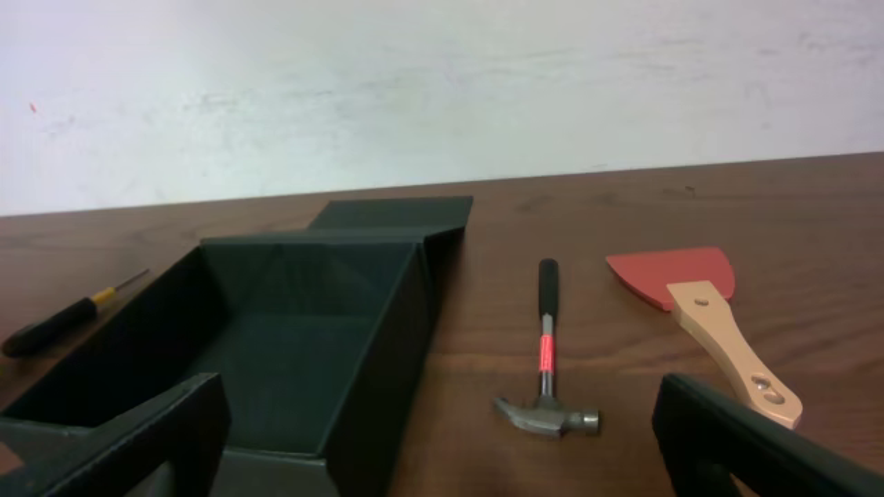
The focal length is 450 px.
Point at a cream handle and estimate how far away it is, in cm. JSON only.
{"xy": [700, 311], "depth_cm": 32.1}
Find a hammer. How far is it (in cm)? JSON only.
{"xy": [544, 418], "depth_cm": 26.9}
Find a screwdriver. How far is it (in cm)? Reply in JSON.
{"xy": [37, 333], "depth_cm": 41.2}
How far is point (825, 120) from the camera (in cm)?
52.0
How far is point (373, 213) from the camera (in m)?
0.566
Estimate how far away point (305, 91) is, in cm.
58.1
